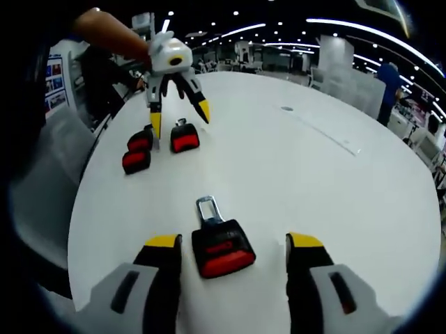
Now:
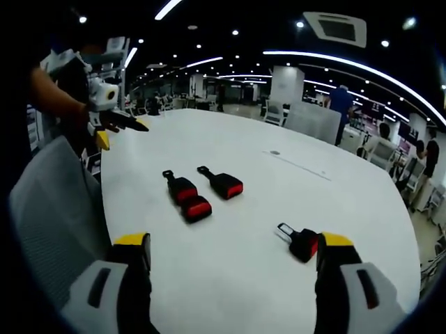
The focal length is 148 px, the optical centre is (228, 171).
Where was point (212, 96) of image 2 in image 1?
[258, 62]
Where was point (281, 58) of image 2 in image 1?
[326, 27]
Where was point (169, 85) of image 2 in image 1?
[214, 53]
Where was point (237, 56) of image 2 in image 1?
[280, 23]
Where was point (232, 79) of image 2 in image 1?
[280, 47]
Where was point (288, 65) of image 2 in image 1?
[335, 35]
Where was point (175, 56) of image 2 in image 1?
[213, 23]
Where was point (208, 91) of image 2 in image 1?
[255, 58]
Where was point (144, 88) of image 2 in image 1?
hidden
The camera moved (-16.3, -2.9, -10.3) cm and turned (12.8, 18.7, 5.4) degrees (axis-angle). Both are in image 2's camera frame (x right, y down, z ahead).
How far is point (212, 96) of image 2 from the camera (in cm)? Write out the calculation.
Same point in image 1: (258, 62)
Lens distortion: too large to triangulate
Depth by eye ≈ 577.6 cm
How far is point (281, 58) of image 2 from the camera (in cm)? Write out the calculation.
Same point in image 1: (326, 27)
Lens distortion: too large to triangulate
Depth by eye ≈ 406.2 cm
